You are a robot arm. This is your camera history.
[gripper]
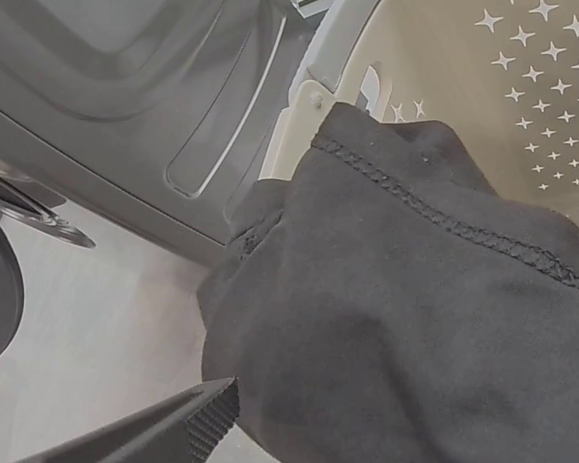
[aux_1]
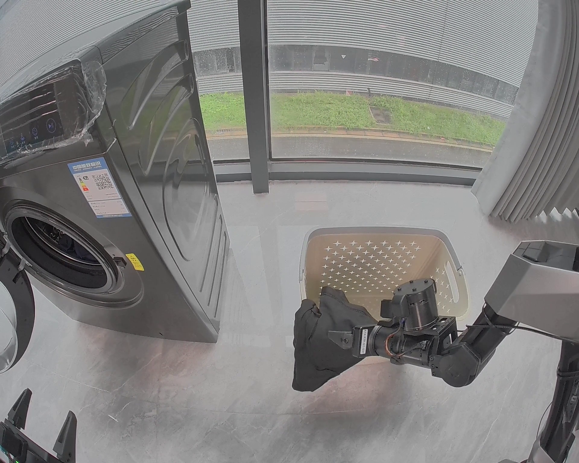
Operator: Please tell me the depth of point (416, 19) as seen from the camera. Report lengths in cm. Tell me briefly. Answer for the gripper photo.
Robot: About 22.8 cm from the camera.
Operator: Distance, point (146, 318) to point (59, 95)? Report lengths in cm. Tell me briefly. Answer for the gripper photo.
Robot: 65.1 cm or so.
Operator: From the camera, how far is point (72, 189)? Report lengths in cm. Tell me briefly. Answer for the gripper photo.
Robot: About 33.4 cm from the camera.
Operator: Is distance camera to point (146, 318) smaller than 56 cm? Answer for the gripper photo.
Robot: No.
